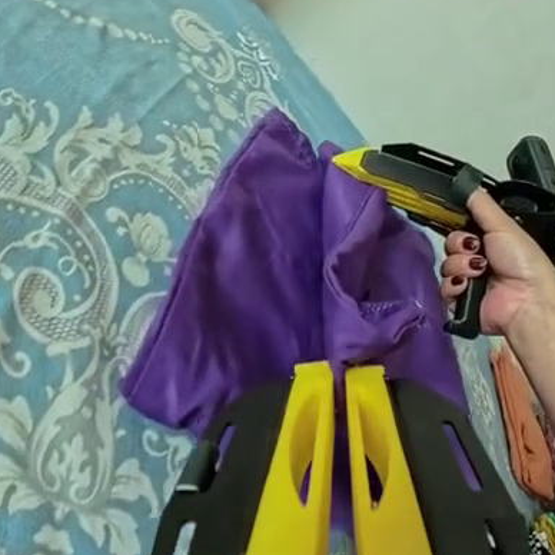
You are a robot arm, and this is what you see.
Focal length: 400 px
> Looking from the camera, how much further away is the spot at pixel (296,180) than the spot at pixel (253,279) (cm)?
About 19 cm.
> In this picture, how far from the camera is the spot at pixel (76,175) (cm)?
About 31 cm.
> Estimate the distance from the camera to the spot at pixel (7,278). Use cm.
About 23 cm.
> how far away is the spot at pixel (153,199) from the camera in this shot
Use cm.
About 38 cm.
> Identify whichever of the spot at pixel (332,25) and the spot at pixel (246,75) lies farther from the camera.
The spot at pixel (332,25).
